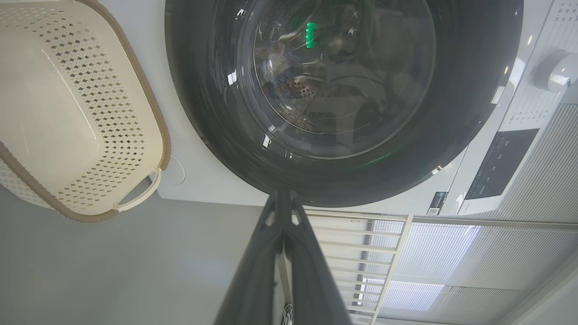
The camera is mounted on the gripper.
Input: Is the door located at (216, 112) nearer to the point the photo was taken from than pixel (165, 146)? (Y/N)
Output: Y.
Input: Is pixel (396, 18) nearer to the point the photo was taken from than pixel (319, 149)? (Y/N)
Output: Y.
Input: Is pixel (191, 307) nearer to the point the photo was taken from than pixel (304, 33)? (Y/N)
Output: N.
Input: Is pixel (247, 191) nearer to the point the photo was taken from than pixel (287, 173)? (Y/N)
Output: N.
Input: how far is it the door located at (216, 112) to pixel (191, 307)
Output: Approx. 0.716m.
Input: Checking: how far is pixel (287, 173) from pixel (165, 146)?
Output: Approx. 0.245m.
